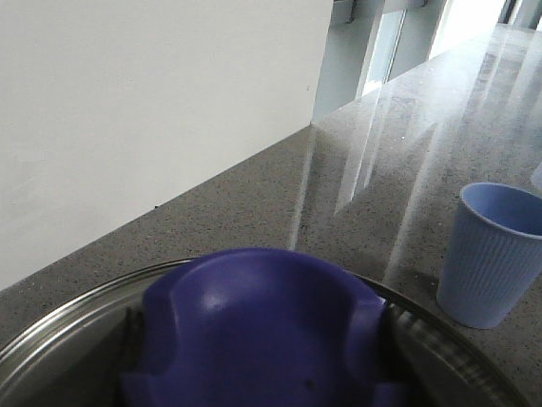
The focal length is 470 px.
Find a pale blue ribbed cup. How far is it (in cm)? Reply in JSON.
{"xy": [507, 232], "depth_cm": 33.3}
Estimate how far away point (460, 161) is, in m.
0.684
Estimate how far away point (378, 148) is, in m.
0.684
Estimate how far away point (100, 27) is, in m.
0.341
